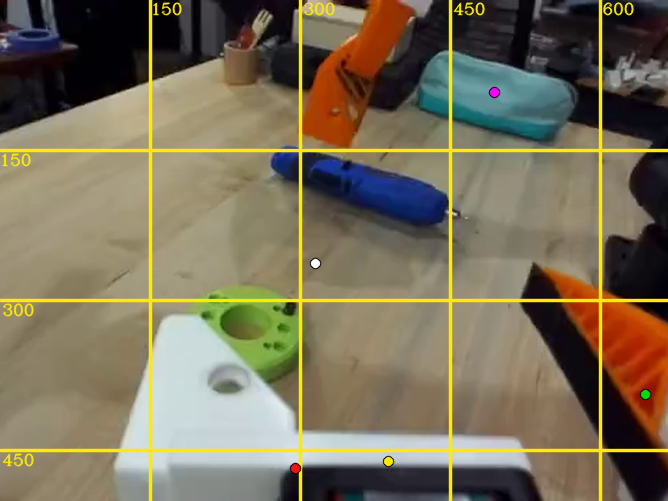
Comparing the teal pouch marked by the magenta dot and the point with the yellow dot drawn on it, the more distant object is the teal pouch marked by the magenta dot.
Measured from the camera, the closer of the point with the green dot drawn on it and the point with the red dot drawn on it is the point with the red dot drawn on it.
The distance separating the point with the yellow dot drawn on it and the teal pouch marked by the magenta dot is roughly 815mm.
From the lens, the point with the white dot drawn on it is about 470mm away.
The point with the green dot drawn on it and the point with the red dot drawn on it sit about 84mm from each other.
